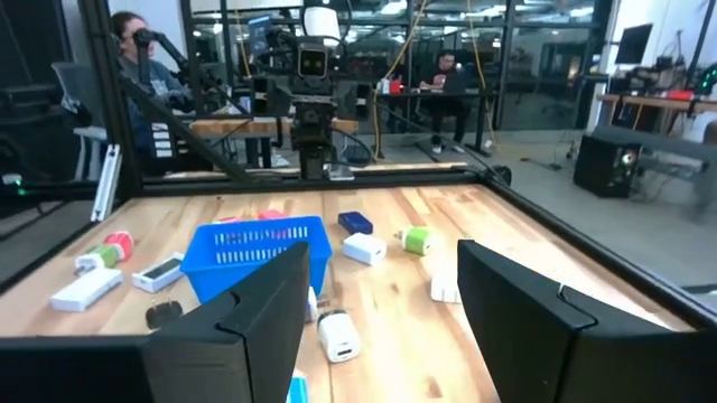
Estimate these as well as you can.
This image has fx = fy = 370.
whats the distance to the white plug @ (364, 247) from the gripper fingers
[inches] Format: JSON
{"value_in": 14.5}
